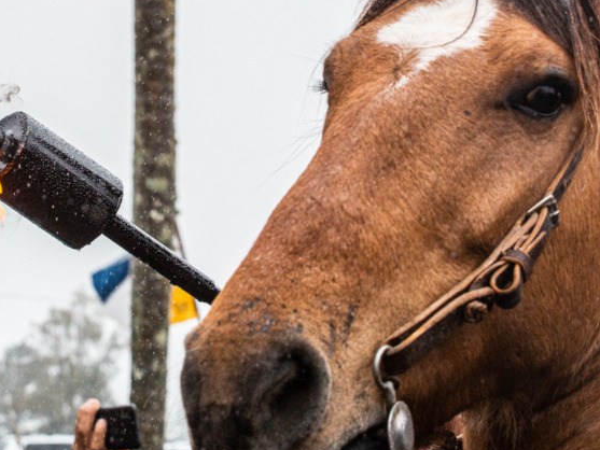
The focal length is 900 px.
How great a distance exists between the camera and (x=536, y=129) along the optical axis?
192 cm

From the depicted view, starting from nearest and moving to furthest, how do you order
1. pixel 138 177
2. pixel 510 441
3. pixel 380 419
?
pixel 380 419 → pixel 510 441 → pixel 138 177

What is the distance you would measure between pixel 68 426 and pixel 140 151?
7248 cm

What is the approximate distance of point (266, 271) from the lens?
5.52 feet

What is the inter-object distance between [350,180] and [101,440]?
6.18 ft

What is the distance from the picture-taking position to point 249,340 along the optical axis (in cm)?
158

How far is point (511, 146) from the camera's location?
1.89 metres

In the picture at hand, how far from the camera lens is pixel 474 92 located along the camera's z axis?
6.17ft

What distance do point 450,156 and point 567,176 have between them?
0.27 metres

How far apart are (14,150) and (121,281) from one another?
176 inches

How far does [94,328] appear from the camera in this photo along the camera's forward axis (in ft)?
253

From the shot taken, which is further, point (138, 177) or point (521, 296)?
point (138, 177)

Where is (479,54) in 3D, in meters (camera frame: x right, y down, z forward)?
(0.38, -0.36, 1.92)

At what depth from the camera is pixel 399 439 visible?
168 cm

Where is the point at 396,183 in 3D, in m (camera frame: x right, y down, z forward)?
(0.19, -0.08, 1.80)

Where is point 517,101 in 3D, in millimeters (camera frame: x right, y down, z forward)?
(449, -257, 1910)

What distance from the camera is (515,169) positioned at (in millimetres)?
1882

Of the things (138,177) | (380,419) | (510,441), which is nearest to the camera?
(380,419)

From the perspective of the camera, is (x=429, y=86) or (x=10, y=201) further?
(x=10, y=201)

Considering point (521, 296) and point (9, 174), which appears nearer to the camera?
point (521, 296)

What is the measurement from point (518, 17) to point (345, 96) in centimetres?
41

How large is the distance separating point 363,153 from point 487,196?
264 mm

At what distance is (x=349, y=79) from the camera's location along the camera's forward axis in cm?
205
